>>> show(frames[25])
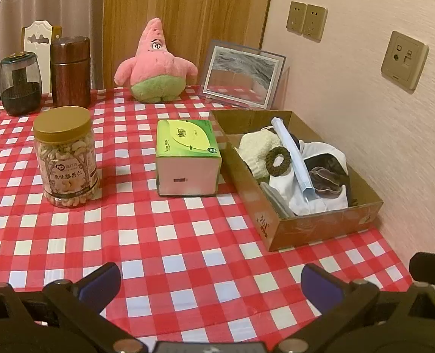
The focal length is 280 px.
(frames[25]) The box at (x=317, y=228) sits 399 mm from the camera.
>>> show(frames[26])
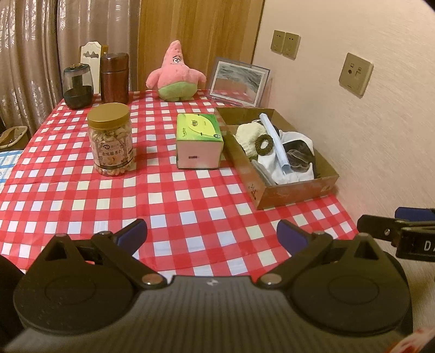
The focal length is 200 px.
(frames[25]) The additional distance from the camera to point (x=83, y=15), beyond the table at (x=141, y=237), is 909 mm.
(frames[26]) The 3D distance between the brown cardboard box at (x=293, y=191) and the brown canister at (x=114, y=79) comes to 675 mm.
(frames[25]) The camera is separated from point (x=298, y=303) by 328 mm.
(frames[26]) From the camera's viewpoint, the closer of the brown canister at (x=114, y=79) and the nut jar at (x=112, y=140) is the nut jar.
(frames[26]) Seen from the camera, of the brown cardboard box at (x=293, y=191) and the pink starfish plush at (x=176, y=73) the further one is the pink starfish plush.
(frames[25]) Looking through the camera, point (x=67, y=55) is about 600 mm away.
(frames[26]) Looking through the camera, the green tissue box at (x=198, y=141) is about 418 mm away.
